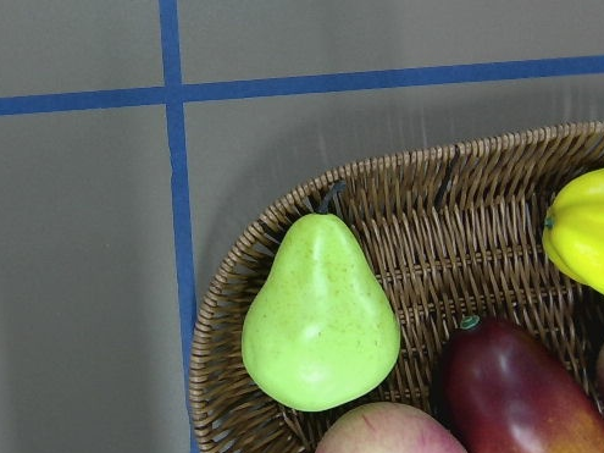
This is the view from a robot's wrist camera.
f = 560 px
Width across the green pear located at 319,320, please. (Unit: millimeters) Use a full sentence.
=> The width across the green pear located at 319,320 works out to 69 millimeters.
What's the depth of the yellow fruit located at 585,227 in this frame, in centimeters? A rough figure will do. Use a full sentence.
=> In camera coordinates, the yellow fruit located at 585,227 has a depth of 27 centimeters.
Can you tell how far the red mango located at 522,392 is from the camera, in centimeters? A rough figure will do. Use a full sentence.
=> The range from the camera to the red mango located at 522,392 is 26 centimeters.
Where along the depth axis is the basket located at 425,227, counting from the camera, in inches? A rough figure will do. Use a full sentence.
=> Along the camera's viewing axis, the basket located at 425,227 is 12 inches out.
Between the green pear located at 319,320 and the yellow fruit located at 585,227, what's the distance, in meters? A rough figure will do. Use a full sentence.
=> distance from the green pear located at 319,320 to the yellow fruit located at 585,227 is roughly 0.14 meters
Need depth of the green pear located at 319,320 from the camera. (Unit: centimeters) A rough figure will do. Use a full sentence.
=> The green pear located at 319,320 sits 26 centimeters from the camera.
